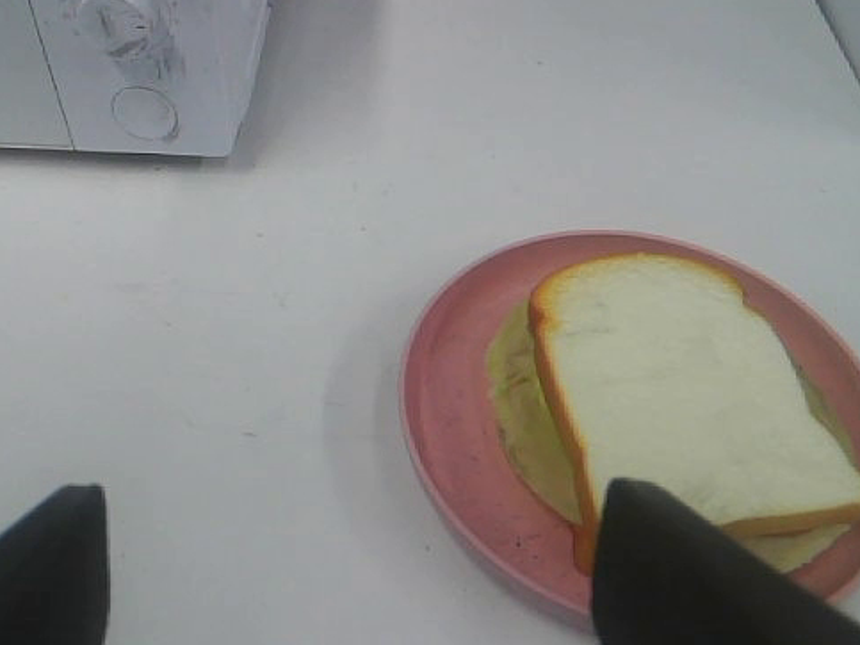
Question: Compute the lateral displacement of the sandwich near 682,405 from the center of the fingertips. I need it in cm.
Answer: It comes to 13.9 cm to the right.

Question: Tell me whether the pink round plate near 449,405 sits left of the fingers. True or false?
Answer: False

Question: How far ahead of the fingertips, in the direction they point, is the pink round plate near 449,405, in cm?
Answer: About 27.1 cm, forward only.

